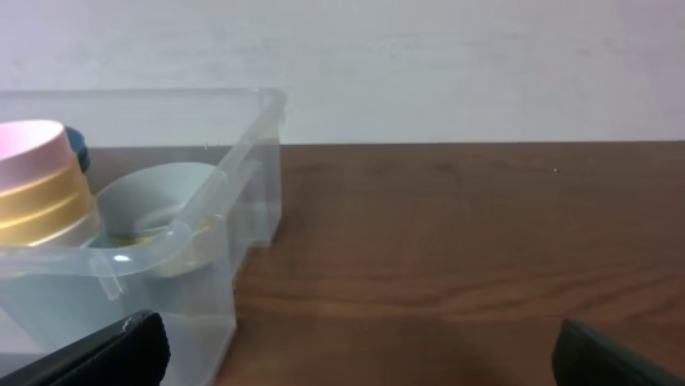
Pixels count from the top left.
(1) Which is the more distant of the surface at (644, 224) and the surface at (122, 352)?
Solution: The more distant is the surface at (644, 224).
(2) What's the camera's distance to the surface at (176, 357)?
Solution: Approximately 24.2 cm.
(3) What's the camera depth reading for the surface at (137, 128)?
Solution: It's 44.1 cm away.
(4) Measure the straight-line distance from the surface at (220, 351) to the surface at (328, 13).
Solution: About 42.7 cm, straight-line.
